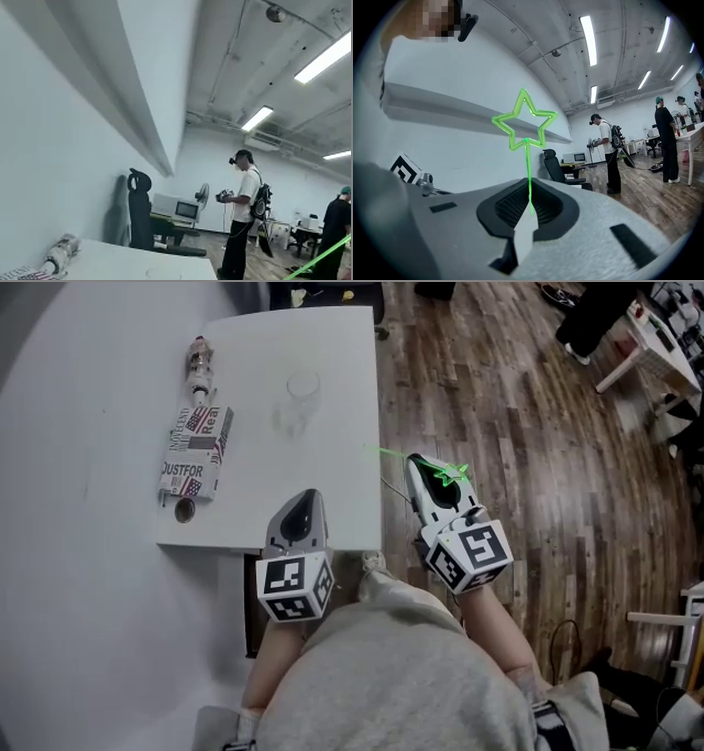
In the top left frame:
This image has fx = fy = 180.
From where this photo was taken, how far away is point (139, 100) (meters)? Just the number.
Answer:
1.038
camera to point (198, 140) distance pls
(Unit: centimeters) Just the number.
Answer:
521.7
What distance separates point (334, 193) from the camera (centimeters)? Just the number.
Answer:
413.4
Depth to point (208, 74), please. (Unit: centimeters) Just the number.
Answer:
336.1
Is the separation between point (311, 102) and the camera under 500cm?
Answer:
yes
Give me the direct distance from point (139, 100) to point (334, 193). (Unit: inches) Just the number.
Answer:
250.0
